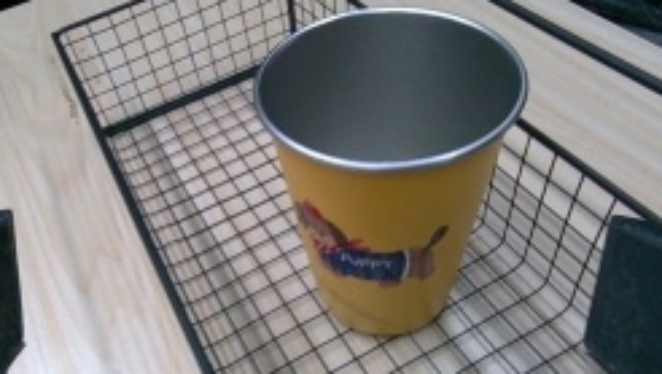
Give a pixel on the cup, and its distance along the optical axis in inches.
[388, 197], 7 inches
